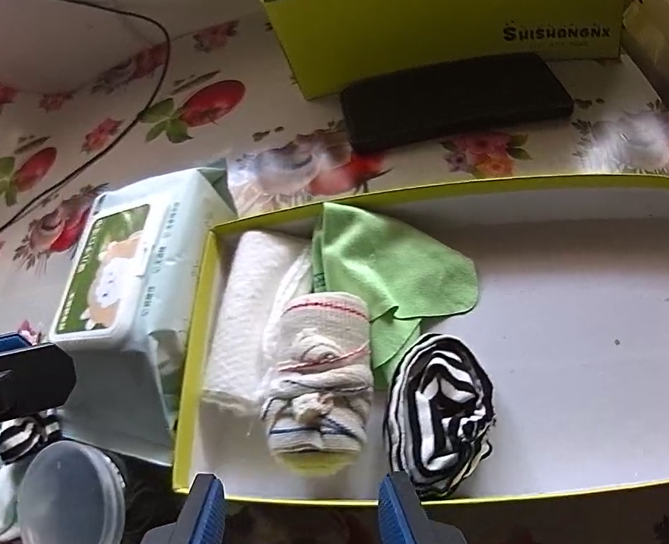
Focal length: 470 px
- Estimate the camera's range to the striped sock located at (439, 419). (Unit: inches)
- The striped sock located at (439, 419) sits about 7.1 inches away.
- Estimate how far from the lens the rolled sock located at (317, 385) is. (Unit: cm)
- That's 18.8 centimeters.
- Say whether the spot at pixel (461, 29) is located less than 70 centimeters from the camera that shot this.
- yes
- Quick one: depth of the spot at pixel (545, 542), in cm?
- Around 16.8 centimeters.
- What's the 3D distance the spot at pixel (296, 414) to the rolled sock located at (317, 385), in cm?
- About 1.5 centimeters, straight-line.
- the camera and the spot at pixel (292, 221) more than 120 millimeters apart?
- yes
